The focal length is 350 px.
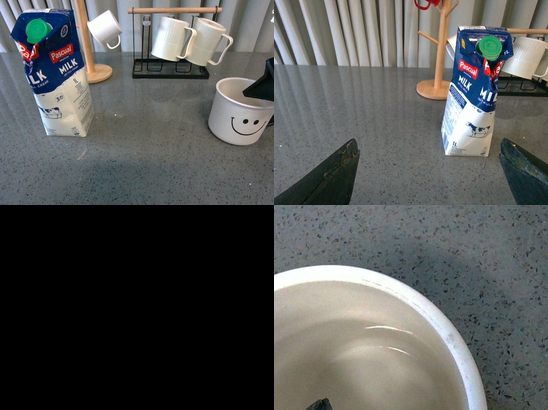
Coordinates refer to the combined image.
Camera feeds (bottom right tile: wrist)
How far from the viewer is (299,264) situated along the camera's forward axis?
21.6cm

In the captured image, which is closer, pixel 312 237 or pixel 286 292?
pixel 286 292

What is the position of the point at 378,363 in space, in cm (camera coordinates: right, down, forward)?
(-1.7, 3.0, 18.3)

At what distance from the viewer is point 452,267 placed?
207 millimetres

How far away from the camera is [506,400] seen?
0.180 meters

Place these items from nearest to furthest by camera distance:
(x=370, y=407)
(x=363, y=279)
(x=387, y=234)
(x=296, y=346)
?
(x=363, y=279) → (x=296, y=346) → (x=370, y=407) → (x=387, y=234)

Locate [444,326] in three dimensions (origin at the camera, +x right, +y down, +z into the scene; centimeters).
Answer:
(1.0, 0.6, 10.3)

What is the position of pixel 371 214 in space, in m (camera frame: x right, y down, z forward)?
(-0.024, -0.058, 0.223)

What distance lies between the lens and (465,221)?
0.707 feet

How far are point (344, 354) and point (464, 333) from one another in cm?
6.7

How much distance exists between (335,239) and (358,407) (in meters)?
0.104

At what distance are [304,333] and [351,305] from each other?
25mm

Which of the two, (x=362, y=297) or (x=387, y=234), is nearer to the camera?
(x=362, y=297)

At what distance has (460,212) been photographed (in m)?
0.218

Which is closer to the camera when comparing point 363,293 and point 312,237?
point 363,293

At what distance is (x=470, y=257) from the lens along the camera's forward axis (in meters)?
0.208

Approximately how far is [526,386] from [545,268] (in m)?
0.071

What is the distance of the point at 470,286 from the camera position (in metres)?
0.202

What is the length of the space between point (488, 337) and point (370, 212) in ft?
0.351

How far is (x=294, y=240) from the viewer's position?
0.222 metres

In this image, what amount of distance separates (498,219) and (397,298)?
0.428 feet

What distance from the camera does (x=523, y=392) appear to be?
181 mm

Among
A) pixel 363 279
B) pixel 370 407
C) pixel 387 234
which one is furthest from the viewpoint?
pixel 387 234
